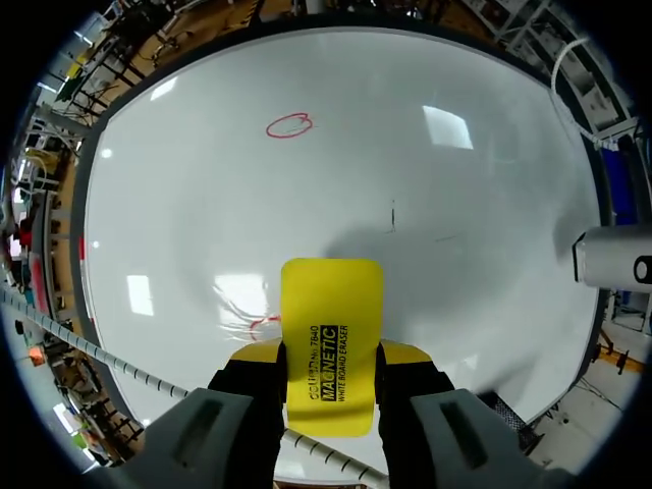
Which is at a greater distance from the camera, the surface at (481, 185) or the surface at (350, 355)?
[A] the surface at (481, 185)
[B] the surface at (350, 355)
Answer:
[A] the surface at (481, 185)
distance from camera to the surface at (385, 178)?
[A] 6.4 cm
[B] 15.2 cm
[C] 9.8 cm
[D] 23.6 cm
Answer:
[B] 15.2 cm
Between the surface at (366, 219) and the surface at (389, 351), which is at greater depth?
[A] the surface at (389, 351)
[B] the surface at (366, 219)
Answer:
[B] the surface at (366, 219)
Please give distance of the surface at (481, 185) from the surface at (366, 219).
[A] 11.2 cm
[B] 5.6 cm
[C] 22.4 cm
Answer:
[A] 11.2 cm
